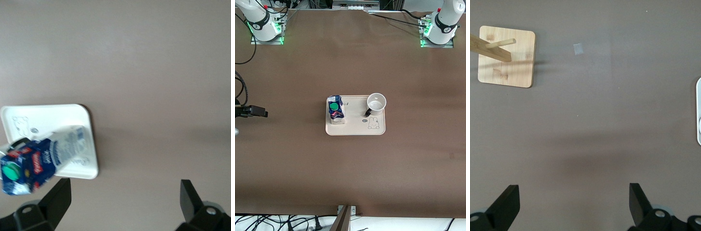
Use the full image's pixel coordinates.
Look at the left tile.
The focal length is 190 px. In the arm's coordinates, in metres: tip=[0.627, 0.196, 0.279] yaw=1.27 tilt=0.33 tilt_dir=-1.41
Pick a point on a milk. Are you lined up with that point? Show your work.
Milk: at (37, 161)
Where the gripper would land: (169, 111)
Offset right in the picture ~ -0.241 m
Offset up in the picture ~ -0.081 m
Picture right, in the arm's axes = (cos(yaw), sin(yaw)) = (cos(1.27), sin(1.27)) = (0.296, 0.955)
Picture up, in the arm's axes = (-sin(yaw), cos(yaw)) = (-0.955, 0.296)
Move = offset right * picture right + offset up * picture up = -0.241 * (0.296, 0.955) + (-0.081) * (-0.955, 0.296) = (0.006, -0.254) m
Target = tip + move = (0.627, 0.196) + (0.006, -0.254) = (0.633, -0.058) m
Distance to move = sqrt(0.006**2 + (-0.254)**2) = 0.254 m
Lined up (within 0.02 m)? 0.254 >= 0.02, so no
